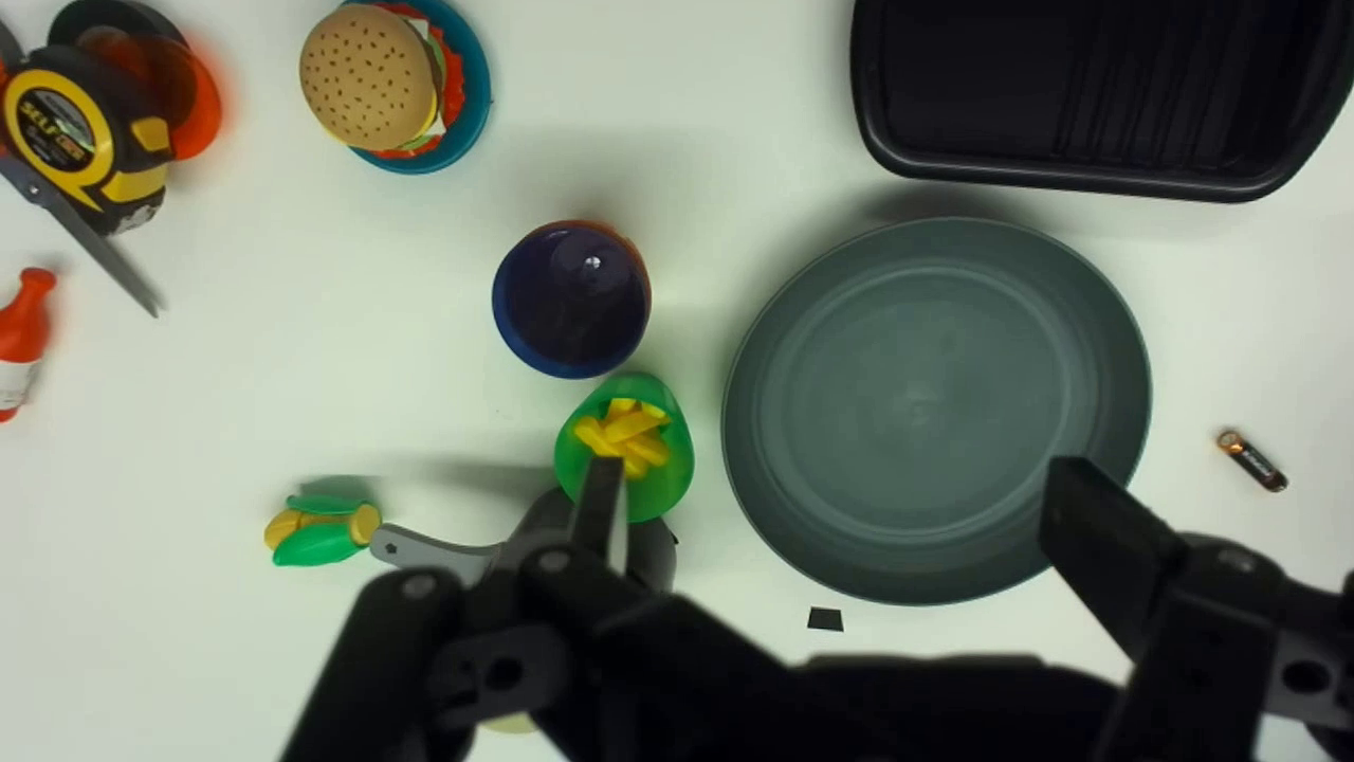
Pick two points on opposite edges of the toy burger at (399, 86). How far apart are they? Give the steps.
True size ≈ 9.4 cm
Opposite edges: (303, 89), (488, 85)
Size in the image = √((488 − 303)² + (89 − 85)²) = 185 px
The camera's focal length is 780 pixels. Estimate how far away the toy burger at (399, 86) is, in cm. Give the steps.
Depth = focal length × true size ÷ size in the image = 780 × 9.4 ÷ 185 = 39.6 cm
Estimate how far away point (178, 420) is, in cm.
51.5
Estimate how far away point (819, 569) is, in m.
0.50
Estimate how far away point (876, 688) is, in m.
0.09
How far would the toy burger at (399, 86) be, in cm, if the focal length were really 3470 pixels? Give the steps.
Depth = focal length × true size ÷ size in the image = 3470 × 9.4 ÷ 185 = 176.3 cm
